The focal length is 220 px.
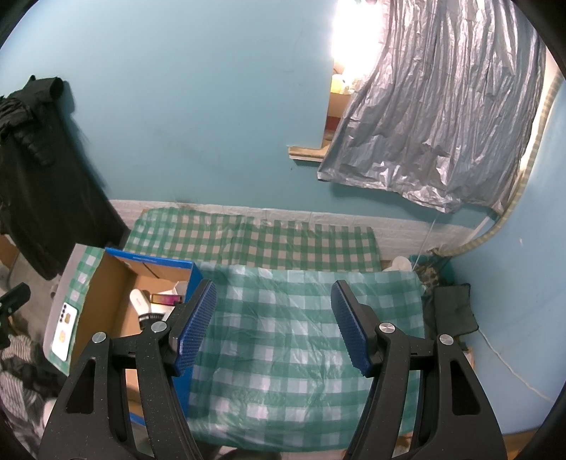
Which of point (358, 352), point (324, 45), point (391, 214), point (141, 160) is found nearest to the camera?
point (358, 352)

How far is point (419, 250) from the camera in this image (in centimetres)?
111.0

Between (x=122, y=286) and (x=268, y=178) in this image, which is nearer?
(x=122, y=286)

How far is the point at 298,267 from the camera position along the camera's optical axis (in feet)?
2.812

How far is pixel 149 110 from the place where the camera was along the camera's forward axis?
1.851 feet

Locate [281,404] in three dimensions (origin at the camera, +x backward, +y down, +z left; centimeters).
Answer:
(-30.6, 31.7, 0.0)

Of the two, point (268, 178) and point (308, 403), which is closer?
point (308, 403)

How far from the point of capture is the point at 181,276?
1.322 feet

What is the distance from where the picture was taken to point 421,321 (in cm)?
39.4

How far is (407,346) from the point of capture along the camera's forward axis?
0.211 feet

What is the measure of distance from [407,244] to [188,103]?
47.66 inches

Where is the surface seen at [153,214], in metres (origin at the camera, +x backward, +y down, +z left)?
(-0.958, -0.077, 0.647)

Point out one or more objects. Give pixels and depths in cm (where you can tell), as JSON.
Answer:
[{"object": "phone", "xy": [65, 331]}, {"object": "box", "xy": [106, 305], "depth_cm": 34.4}, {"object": "silver sheet", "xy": [436, 106], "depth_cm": 44.2}]

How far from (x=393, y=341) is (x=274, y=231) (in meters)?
0.867

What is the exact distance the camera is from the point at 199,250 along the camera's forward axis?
0.886 metres

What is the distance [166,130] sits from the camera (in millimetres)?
638

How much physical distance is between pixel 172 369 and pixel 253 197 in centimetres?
86.3

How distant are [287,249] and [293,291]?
45.3 centimetres
